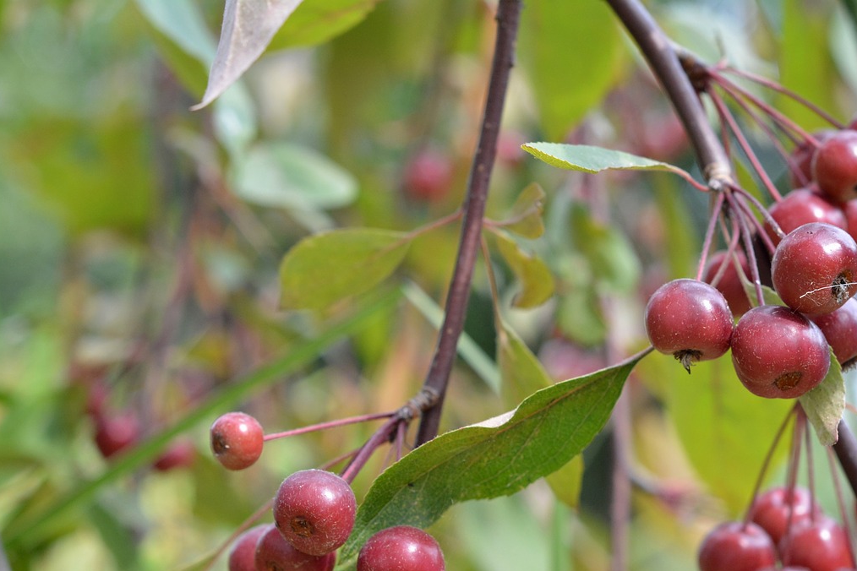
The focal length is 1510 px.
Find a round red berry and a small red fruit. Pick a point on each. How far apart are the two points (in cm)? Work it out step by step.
Round red berry: at (689, 321), depth ≈ 19.3 cm
Small red fruit: at (779, 353), depth ≈ 18.7 cm
Difference in the image plane ≈ 1.1 cm
Depth difference = 19.3 − 18.7 = 0.6 cm
Distance = √(difference in the image plane² + depth difference²) = √(1.1² + 0.6²) = 1.3 cm
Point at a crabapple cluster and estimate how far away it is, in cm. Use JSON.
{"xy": [794, 270], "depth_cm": 19.1}
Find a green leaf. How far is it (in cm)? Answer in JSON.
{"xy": [490, 455], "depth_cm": 20.5}
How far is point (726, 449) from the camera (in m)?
0.302
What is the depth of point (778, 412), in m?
0.282
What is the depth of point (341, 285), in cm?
25.3
